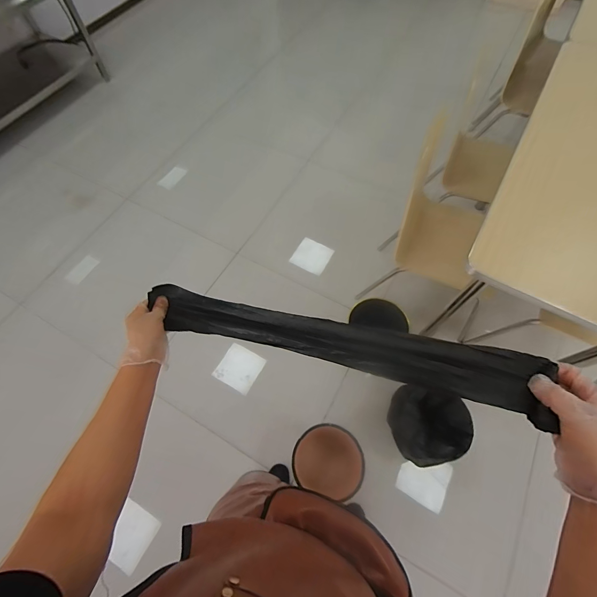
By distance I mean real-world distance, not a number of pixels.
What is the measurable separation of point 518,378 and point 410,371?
115 mm

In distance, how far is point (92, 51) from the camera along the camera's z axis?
182.2cm

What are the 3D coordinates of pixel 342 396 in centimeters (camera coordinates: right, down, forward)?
(18.8, 41.7, 138.5)

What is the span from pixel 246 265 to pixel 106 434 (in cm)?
123.9

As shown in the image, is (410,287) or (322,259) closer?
(410,287)

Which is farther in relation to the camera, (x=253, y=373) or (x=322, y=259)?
(x=322, y=259)

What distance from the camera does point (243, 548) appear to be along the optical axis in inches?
13.51

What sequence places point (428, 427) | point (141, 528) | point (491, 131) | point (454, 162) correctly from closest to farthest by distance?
point (141, 528), point (428, 427), point (454, 162), point (491, 131)

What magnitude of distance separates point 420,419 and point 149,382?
3.084 feet

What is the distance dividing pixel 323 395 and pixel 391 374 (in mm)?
1011

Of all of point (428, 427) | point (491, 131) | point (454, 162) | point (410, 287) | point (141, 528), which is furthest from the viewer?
point (491, 131)

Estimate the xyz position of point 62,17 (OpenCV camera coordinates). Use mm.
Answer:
(-1327, -1585, 1789)

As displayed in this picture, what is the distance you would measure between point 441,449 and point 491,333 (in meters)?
0.53

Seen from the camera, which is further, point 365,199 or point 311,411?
point 365,199

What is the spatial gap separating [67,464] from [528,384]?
0.54m

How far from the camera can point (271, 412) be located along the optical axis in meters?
1.40

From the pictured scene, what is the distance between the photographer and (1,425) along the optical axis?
1490mm

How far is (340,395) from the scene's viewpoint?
4.531ft

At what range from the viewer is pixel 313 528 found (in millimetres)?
443

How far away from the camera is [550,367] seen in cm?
36.6

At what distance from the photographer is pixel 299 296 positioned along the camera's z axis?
1.49 metres

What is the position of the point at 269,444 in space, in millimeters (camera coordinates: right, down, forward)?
(-121, 602, 1341)

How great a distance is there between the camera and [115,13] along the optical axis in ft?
6.09
